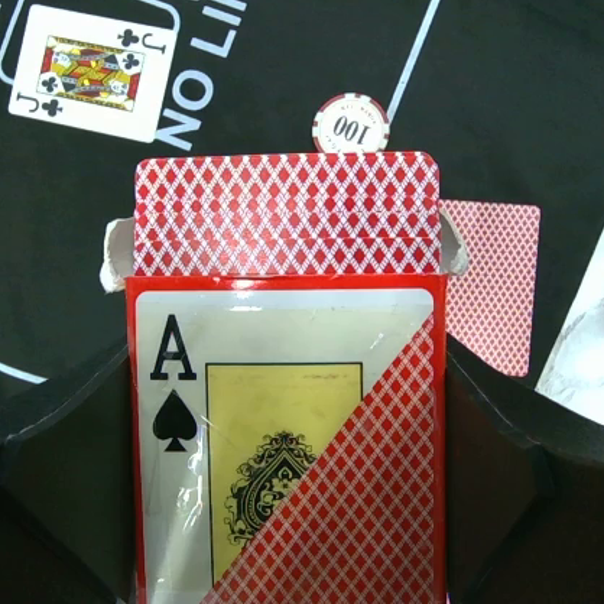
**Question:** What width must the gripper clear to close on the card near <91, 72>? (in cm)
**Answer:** 6.2 cm.

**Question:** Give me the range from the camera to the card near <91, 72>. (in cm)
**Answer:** 31.2 cm.

